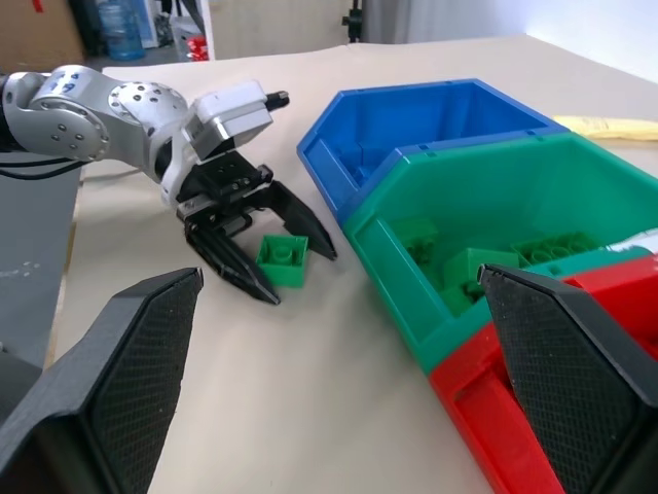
1. farther from camera: the surface at x=341, y=412 than the surface at x=252, y=91? Answer in JSON.
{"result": false}
2. Using depth, how far is the surface at x=341, y=412 from the surface at x=214, y=54? I need it in centimetres. Answer in JSON.
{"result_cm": 98}
3. From this vantage point, how far off is the surface at x=360, y=384? I need it in centimetres. Answer in JSON.
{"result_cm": 22}
4. Tell me which of the surface at x=241, y=409 and the surface at x=214, y=54 is more distant from the lens. Answer in JSON.
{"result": "surface at x=214, y=54"}
5. Measure the surface at x=232, y=117 to the surface at x=241, y=409, straight line. I need it in centimetres. Answer in JSON.
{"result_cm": 16}
6. Camera-to-surface at x=232, y=117 range? I need it in centimetres. Answer in JSON.
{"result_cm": 24}
